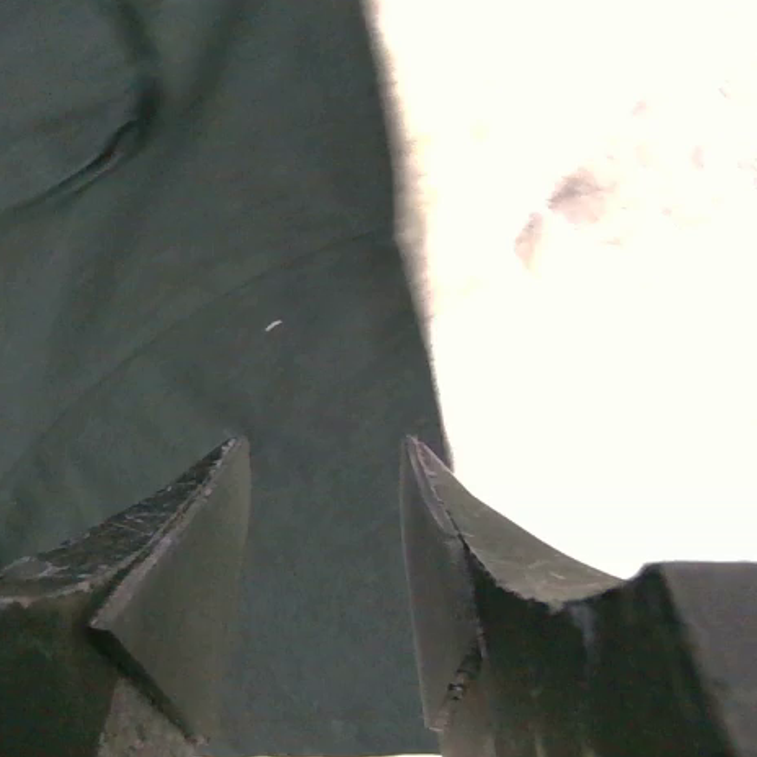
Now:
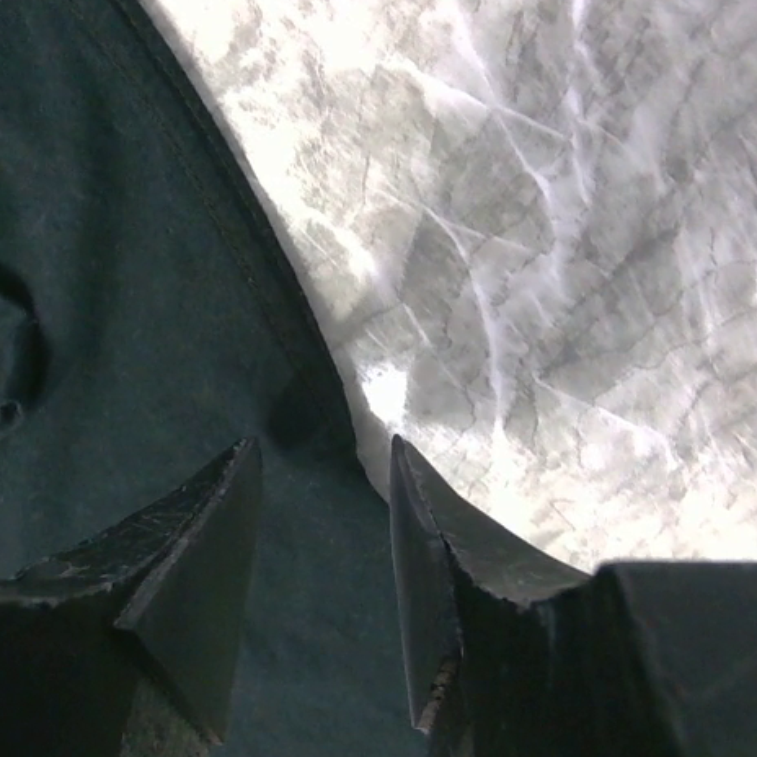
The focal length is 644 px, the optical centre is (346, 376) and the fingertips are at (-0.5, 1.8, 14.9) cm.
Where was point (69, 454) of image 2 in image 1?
[142, 211]
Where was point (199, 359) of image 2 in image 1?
[287, 139]
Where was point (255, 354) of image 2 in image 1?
[336, 141]
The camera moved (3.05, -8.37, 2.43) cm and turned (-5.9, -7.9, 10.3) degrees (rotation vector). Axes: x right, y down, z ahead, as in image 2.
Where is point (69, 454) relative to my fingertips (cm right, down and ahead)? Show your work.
In image 1: (142, 211)
Lens distortion: small
Corrected for the turn = (142, 211) rotated by (5.9, 7.9, -10.3) degrees = (200, 177)
Parallax in y = 177 - 454 = -277 px
Pixels from centre = 177 - 376 = -199 px
Depth = (focal length * move down - pixels from centre * move ahead) / parallax = (644 * (-8.37) - (-199) * 2.43) / (-277) = (-5390.28 - (-483.57)) / (-277) = -4906.71 / (-277) = 17.7 cm
Right of the camera = (x - centre x) * depth / focal length = (69 - 346) * 17.7 / 644 = -7.6 cm
Down from the camera = (y - centre y) * depth / focal length = (454 - 376) * 17.7 / 644 = 2.1 cm
Offset = (right, down, depth) - fingertips = (-7.6, 2.1, 17.7) - (-0.5, 1.8, 14.9) = (-7.1, 0.3, 2.8) cm
Between the fingers? no
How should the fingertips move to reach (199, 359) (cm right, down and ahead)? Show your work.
In image 1: (287, 139)
Lens distortion: small
Corrected for the turn = (287, 139) rotated by (5.9, 7.9, -10.3) degrees = (326, 70)
Parallax in y = 70 - 359 = -289 px
Pixels from centre = 70 - 376 = -306 px
Depth = (focal length * move down - pixels from centre * move ahead) / parallax = (644 * (-8.37) - (-306) * 2.43) / (-289) = (-5390.28 - (-743.58)) / (-289) = -4646.7 / (-289) = 16.1 cm
Right of the camera = (x - centre x) * depth / focal length = (199 - 346) * 16.1 / 644 = -3.7 cm
Down from the camera = (y - centre y) * depth / focal length = (359 - 376) * 16.1 / 644 = -0.4 cm
Offset = (right, down, depth) - fingertips = (-3.7, -0.4, 16.1) - (-0.5, 1.8, 14.9) = (-3.2, -2.2, 1.2) cm
Between the fingers? no
